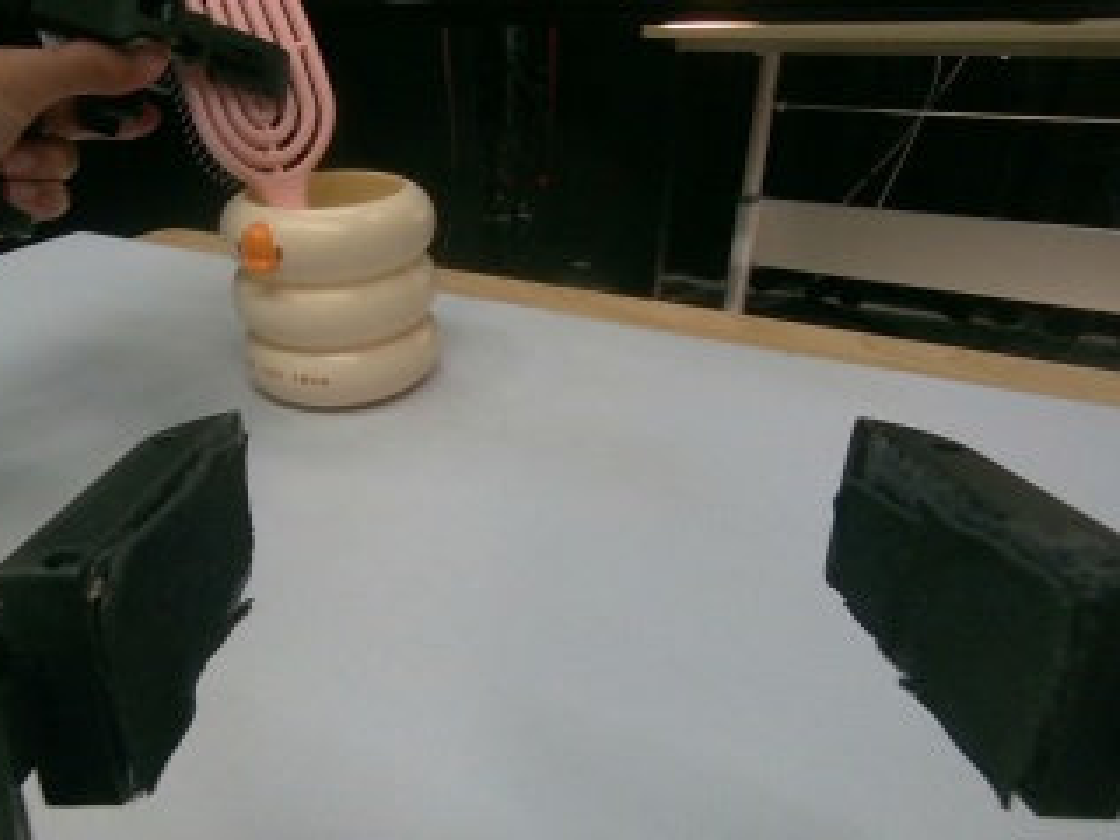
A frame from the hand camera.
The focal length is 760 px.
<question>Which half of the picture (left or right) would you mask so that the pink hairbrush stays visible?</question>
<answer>right</answer>
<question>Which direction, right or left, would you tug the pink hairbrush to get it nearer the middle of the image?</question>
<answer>right</answer>
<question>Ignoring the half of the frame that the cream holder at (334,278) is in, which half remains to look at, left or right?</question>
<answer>right</answer>
